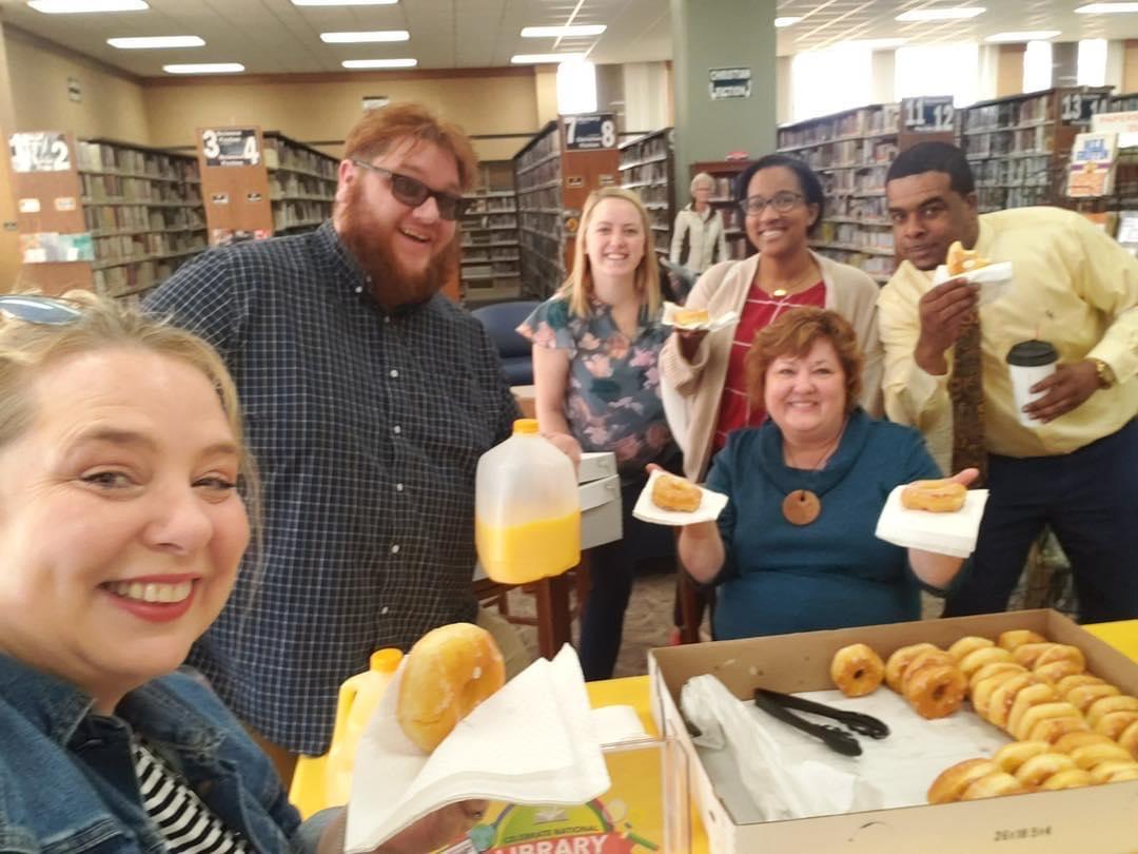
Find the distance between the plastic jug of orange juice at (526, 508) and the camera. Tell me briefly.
Somewhere near 1.7m.
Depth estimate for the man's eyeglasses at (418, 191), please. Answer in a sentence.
It's roughly 1.7m from the lens.
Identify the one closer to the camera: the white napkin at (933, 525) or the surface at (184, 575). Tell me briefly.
the surface at (184, 575)
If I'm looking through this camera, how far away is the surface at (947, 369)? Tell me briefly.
About 2.0m.
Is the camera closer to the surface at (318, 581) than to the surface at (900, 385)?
Yes.
